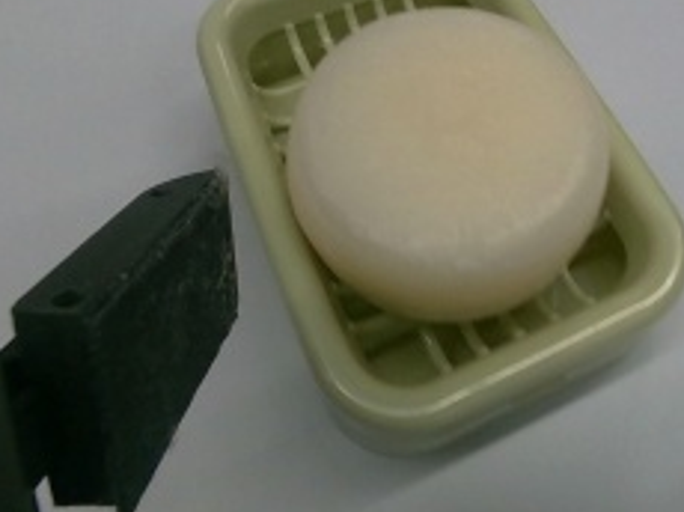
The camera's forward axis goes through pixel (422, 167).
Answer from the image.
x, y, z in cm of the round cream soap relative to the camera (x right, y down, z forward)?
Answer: (0.5, -0.5, 12.3)
